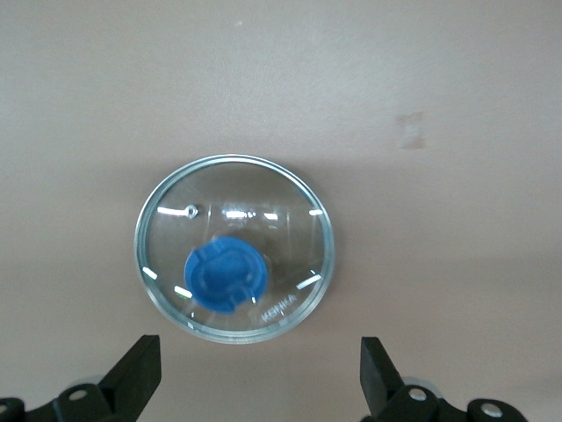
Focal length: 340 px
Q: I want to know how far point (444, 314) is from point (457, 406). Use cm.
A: 10.6
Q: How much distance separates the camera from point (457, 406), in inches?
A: 13.4
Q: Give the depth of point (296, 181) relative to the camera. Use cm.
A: 27.9
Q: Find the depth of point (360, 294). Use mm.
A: 309
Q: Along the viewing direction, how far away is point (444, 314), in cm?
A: 31.5
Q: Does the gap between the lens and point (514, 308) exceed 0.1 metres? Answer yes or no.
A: Yes
